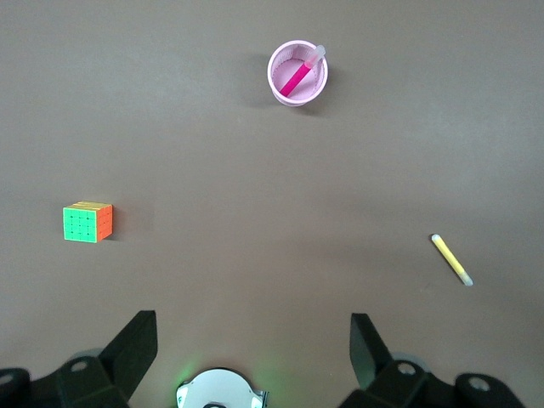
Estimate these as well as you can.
Q: To get the pink marker @ (316, 54) straight ahead of the gripper, up or down in its camera view?
A: up
Q: The pink marker @ (316, 54) on the left side of the tool?
A: no
Q: Along the approach axis only, how far from the fingertips to the pink marker @ (316, 54)? No need to be exact.
A: 0.34 m
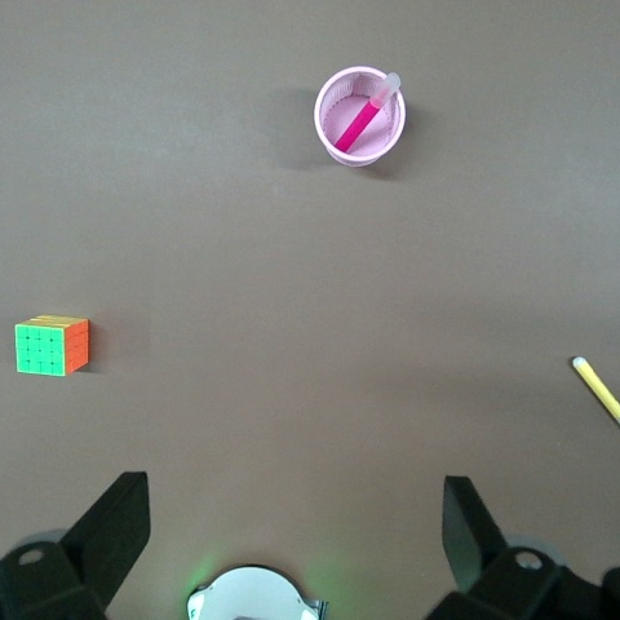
Q: To get the pink marker @ (389, 87) straight ahead of the gripper, up or down in its camera view?
A: up
Q: The pink marker @ (389, 87) on the left side of the tool?
A: no
Q: Along the approach axis only, how far from the fingertips to the pink marker @ (389, 87)? No need to be exact.
A: 0.34 m
